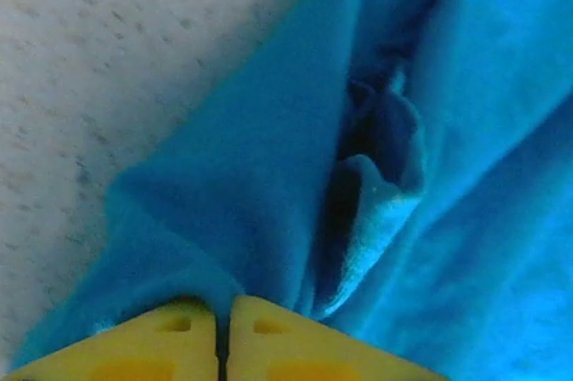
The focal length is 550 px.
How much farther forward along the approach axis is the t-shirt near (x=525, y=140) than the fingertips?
Approximately 0.112 m.
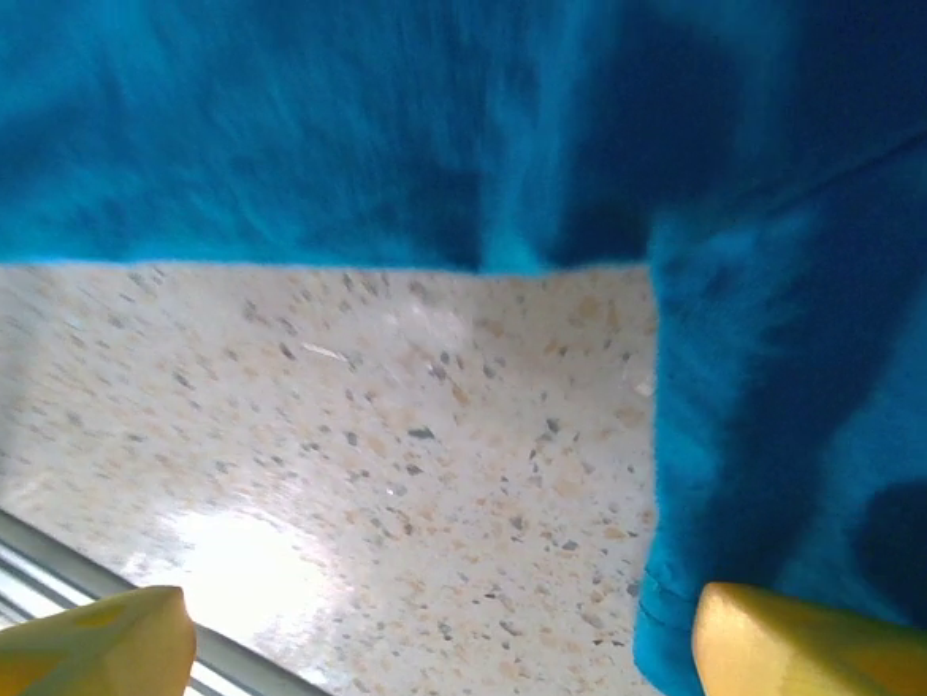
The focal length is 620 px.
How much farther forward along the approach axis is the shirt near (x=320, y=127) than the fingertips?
Approximately 0.040 m.
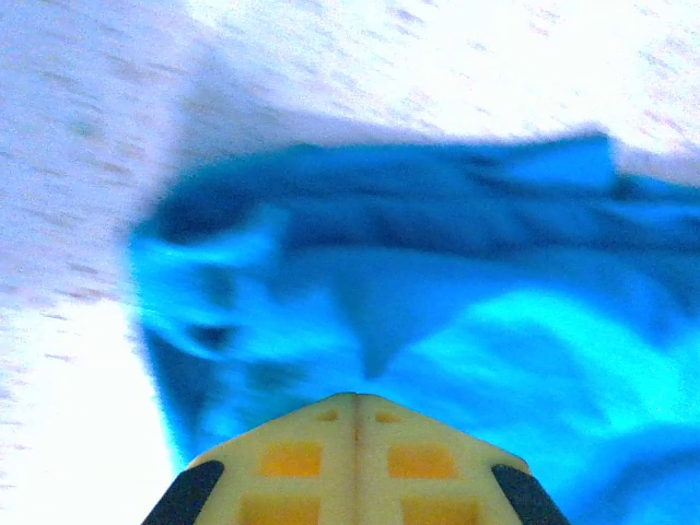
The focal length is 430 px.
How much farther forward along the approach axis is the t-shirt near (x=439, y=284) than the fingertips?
Approximately 0.019 m.
